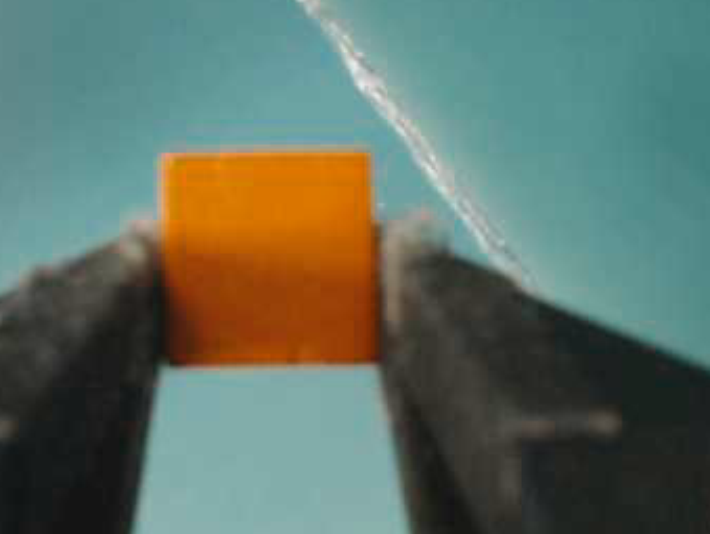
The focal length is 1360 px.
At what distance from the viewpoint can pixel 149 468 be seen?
1.022 ft

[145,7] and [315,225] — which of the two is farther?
[145,7]

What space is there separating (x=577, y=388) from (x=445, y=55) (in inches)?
8.84

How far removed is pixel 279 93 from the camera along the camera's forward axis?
324 millimetres

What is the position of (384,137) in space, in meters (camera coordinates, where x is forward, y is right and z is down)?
(0.324, 0.007, -0.031)

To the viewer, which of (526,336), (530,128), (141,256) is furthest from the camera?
(530,128)

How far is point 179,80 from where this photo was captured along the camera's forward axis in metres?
0.322

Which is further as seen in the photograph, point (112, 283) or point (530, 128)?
point (530, 128)

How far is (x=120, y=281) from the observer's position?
0.416ft

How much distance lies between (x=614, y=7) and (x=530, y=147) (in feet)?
0.118

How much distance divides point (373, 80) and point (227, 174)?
0.177 metres

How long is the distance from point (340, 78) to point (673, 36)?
7.7cm

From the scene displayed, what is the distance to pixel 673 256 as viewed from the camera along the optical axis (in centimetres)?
30.4

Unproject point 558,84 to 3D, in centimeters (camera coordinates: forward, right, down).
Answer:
(30.7, 4.6, -4.1)

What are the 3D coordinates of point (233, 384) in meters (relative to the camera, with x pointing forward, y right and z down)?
(0.316, -0.028, 0.027)

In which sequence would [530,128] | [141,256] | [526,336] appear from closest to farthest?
1. [526,336]
2. [141,256]
3. [530,128]

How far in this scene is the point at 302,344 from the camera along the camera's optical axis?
0.152m

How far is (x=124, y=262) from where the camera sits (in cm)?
13.5

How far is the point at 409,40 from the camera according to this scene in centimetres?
31.9

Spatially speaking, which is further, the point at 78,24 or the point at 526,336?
the point at 78,24

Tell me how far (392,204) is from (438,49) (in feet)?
0.124

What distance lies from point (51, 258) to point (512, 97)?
11.3 cm

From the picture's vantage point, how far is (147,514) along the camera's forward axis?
310mm
